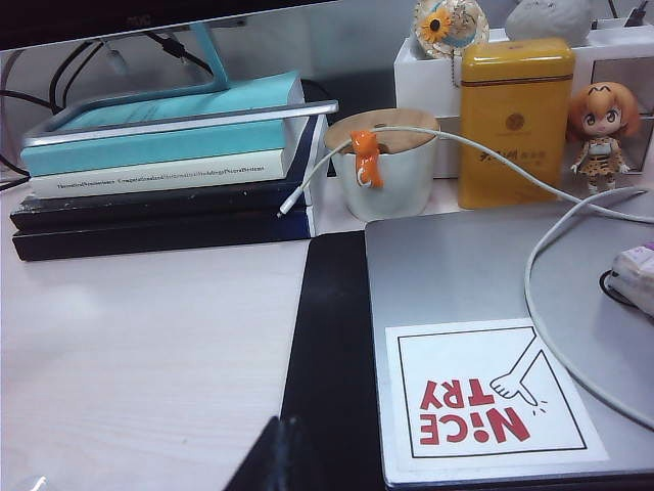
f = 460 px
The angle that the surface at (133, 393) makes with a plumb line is 90 deg.
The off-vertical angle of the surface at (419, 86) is 3 deg.
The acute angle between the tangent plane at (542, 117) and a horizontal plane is 89 deg.
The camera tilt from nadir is 57 deg.
